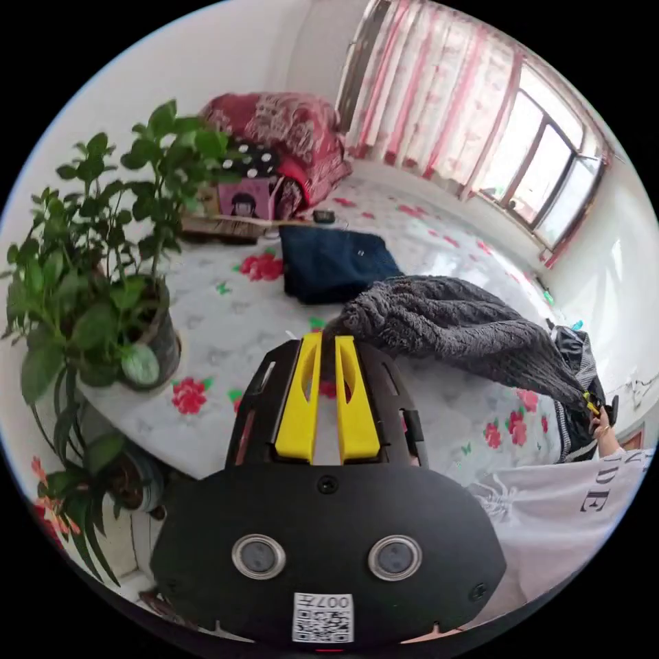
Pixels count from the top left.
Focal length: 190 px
Operator: Work out which of pixel column 249, row 358 and pixel column 353, row 286 is closer to the camera.
Robot: pixel column 249, row 358
Operator: Guess how far pixel column 173, row 395 is from the lens. Measure in mm.
Robot: 329
Operator: Give me the depth of pixel column 377, row 180. Measure in mm.
Robot: 1458
Operator: What's the depth to pixel column 482, row 247, in mm?
Robot: 1370
